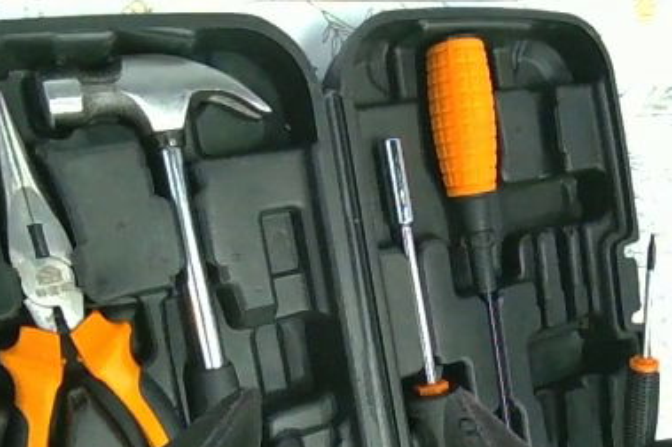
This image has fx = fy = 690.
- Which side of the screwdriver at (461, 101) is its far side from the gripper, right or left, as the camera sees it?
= right
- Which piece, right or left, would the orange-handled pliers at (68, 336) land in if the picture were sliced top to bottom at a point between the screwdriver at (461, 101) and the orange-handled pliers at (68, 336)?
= left
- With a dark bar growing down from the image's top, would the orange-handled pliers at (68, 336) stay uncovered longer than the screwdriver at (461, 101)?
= yes
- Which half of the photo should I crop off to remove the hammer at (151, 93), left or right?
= left
